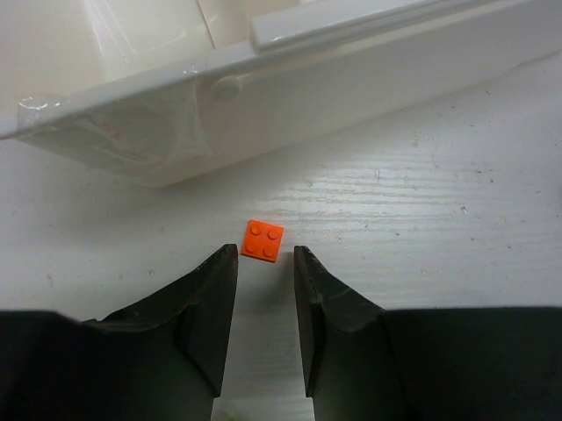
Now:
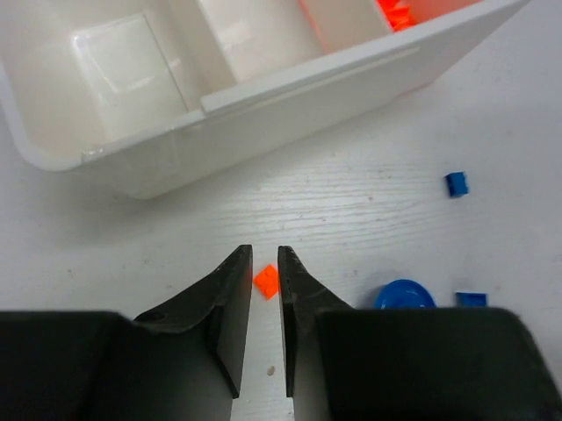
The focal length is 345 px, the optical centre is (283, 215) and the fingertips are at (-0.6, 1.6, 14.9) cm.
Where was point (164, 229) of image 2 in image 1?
[178, 230]
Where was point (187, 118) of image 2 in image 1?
[223, 56]
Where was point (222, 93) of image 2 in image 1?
[289, 14]
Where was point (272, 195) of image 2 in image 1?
[329, 194]
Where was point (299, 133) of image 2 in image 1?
[375, 111]
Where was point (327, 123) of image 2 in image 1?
[414, 99]
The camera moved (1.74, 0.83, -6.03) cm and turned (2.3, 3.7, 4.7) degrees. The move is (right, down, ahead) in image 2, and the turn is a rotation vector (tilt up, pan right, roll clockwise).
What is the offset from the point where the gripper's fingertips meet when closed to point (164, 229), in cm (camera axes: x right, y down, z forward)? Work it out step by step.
Same point in image 1: (178, 230)
Lens distortion: small
Without the rotation = (178, 230) rotated by (-2.3, -3.7, -4.7) degrees = (155, 254)
Parallax in y = 254 − 229 = 25 px
Pixels from centre = 254 − 215 = 39 px
Depth = (focal length × move down − pixels from centre × move ahead) ÷ parallax = (345 × 0.83 − 39 × (-6.03)) ÷ 25 = (286.35 − (-235.17)) ÷ 25 = 521.52 ÷ 25 = 20.9 cm
Right of the camera = (x − centre x) × depth ÷ focal length = (164 − 283) × 20.9 ÷ 345 = -7.2 cm
Down from the camera = (y − centre y) × depth ÷ focal length = (229 − 215) × 20.9 ÷ 345 = 0.8 cm
Offset = (right, down, depth) − fingertips = (-7.2, 0.8, 20.9) − (-0.6, 1.6, 14.9) = (-6.6, -0.8, 6.0) cm
If I closed now, would that point be between the fingertips? no
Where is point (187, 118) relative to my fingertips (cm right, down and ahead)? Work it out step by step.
Same point in image 1: (223, 56)
Lens distortion: small
Without the rotation = (223, 56) rotated by (-2.3, -3.7, -4.7) degrees = (189, 77)
Parallax in y = 77 − 118 = -41 px
Pixels from centre = 77 − 215 = -138 px
Depth = (focal length × move down − pixels from centre × move ahead) ÷ parallax = (345 × 0.83 − (-138) × (-6.03)) ÷ (-41) = (286.35 − 832.14) ÷ (-41) = -545.79 ÷ (-41) = 13.3 cm
Right of the camera = (x − centre x) × depth ÷ focal length = (187 − 283) × 13.3 ÷ 345 = -3.7 cm
Down from the camera = (y − centre y) × depth ÷ focal length = (118 − 215) × 13.3 ÷ 345 = -3.7 cm
Offset = (right, down, depth) − fingertips = (-3.7, -3.7, 13.3) − (-0.6, 1.6, 14.9) = (-3.1, -5.3, -1.6) cm
If I closed now, would that point be between the fingertips? no
